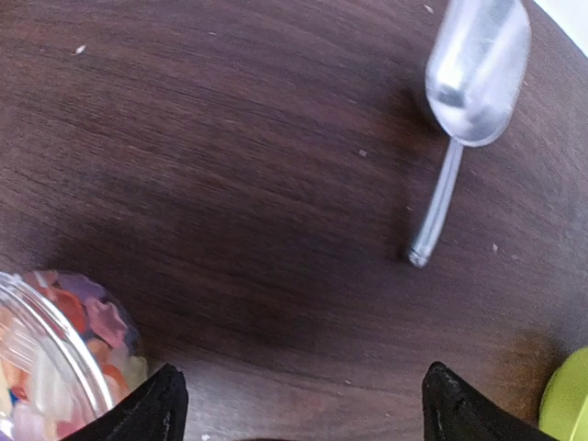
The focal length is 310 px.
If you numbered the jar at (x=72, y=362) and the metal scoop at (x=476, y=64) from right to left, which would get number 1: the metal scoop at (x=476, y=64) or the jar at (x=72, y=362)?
the metal scoop
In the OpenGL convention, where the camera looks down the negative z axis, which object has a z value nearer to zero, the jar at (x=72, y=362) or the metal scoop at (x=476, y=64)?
the jar
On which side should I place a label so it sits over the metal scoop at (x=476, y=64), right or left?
right
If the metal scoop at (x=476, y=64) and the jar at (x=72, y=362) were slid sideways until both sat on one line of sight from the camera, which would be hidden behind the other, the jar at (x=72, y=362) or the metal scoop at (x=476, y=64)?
the metal scoop
